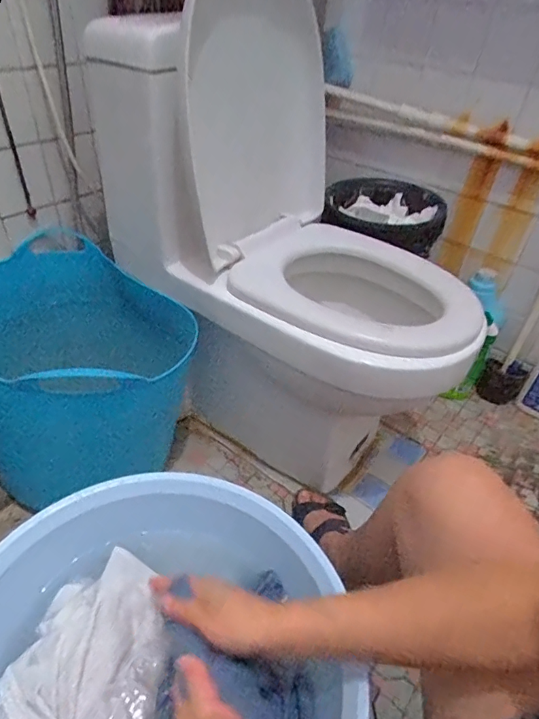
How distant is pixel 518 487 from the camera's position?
99.4 cm

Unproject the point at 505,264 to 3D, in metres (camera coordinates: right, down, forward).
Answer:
(0.523, -0.209, 1.051)

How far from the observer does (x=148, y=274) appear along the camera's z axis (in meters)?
0.823

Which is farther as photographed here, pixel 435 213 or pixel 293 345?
pixel 435 213

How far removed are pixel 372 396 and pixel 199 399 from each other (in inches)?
16.35

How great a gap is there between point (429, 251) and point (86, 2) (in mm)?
797

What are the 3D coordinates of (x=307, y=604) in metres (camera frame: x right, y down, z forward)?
(0.031, 0.204, 0.370)

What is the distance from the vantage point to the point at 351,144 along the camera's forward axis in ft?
3.871

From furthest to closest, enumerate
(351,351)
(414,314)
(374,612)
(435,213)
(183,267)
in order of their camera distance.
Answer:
(435,213) → (414,314) → (183,267) → (351,351) → (374,612)

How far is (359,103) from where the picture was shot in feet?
3.526

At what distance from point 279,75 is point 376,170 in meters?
0.448

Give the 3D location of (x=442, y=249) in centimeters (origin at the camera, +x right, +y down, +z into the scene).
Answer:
(39.0, -24.6, 106.7)

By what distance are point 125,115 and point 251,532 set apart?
0.614 meters

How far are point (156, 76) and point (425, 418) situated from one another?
89.8 cm

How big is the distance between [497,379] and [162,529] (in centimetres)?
94.2

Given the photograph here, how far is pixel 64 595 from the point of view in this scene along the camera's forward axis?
50.1 cm

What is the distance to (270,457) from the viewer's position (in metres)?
0.958

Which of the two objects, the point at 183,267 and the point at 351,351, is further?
the point at 183,267

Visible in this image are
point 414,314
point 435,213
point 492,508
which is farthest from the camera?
point 435,213

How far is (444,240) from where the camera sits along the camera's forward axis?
1.071 meters

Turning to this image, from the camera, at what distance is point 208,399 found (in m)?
0.937

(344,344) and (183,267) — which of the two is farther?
(183,267)

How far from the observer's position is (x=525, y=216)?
106.1cm
